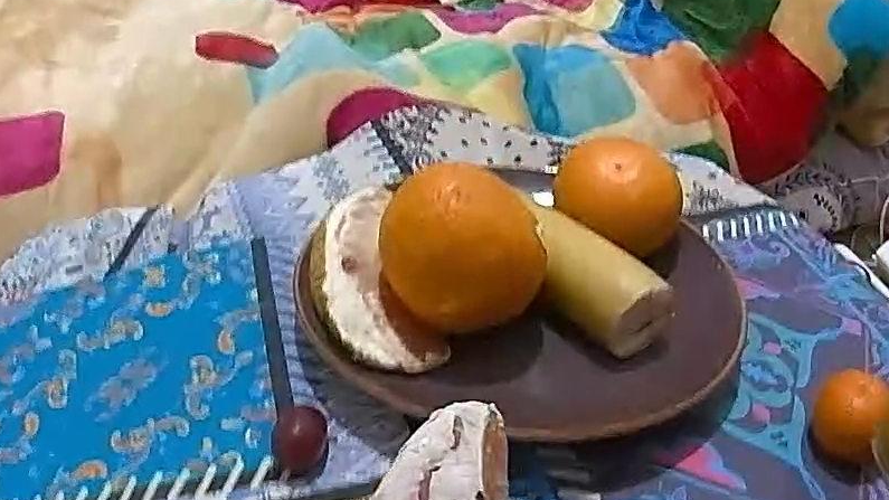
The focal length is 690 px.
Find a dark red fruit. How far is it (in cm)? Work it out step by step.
Location: (298, 440)
Edges: (299, 405), (299, 475)
Apparent size = 475 - 405 = 70 px
Physical size: about 2.4 cm
Distance from the camera = focal length * physical size / apparent size = 690 * 2.4 / 70 = 23.7 cm
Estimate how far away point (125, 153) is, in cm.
48.0
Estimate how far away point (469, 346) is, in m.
0.275
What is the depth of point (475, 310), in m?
0.252
